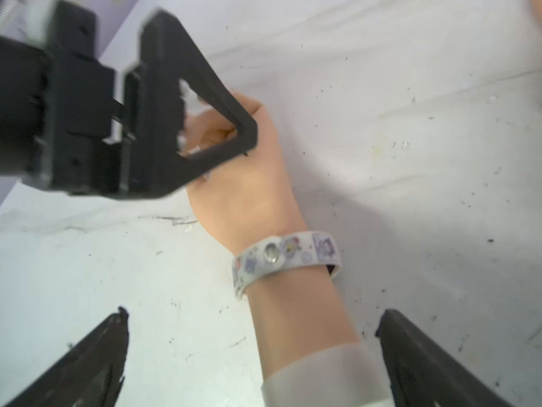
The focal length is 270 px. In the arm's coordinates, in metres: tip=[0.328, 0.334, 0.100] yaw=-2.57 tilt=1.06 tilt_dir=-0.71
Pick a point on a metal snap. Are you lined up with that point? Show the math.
Metal snap: pixel (271, 252)
Going straight down, the gripper lands at: (314, 334)
Error right in the picture ~ -0.005 m
Error up in the picture ~ 0.034 m
Picture right, in the arm's axes = (cos(yaw), sin(yaw)) = (cos(-2.57), sin(-2.57)) = (-0.841, -0.541)
Picture up, in the arm's axes = (-sin(yaw), cos(yaw)) = (0.541, -0.841)
Move = error right * picture right + error up * picture up = -0.005 * (-0.841, -0.541) + 0.034 * (0.541, -0.841) = (0.023, -0.026) m
Goal = tip + move = (0.328, 0.334) + (0.023, -0.026) = (0.351, 0.308) m
Length of the move = sqrt(0.023**2 + (-0.026)**2) = 0.035 m
Lined up (within 0.02 m)? 0.035 >= 0.02, so no
